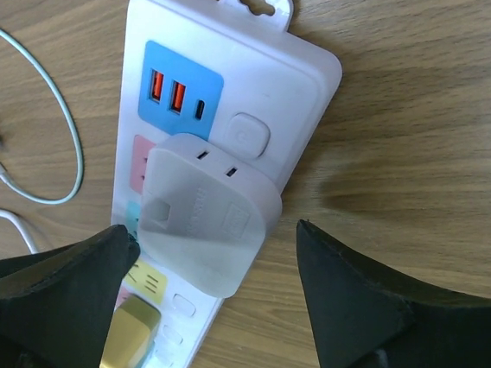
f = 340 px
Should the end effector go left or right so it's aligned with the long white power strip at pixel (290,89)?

It's right for the long white power strip at pixel (290,89).

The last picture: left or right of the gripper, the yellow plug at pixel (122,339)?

Left, no doubt.

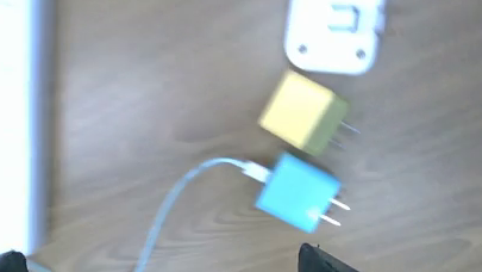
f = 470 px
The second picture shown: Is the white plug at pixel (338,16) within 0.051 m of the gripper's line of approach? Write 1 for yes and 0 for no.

0

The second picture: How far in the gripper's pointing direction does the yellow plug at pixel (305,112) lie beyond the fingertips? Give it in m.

About 0.158 m.

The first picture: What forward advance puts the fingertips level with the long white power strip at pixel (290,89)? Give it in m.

I'd say 0.010 m.

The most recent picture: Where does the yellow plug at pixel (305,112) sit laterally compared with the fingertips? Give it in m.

0.089 m right or so.

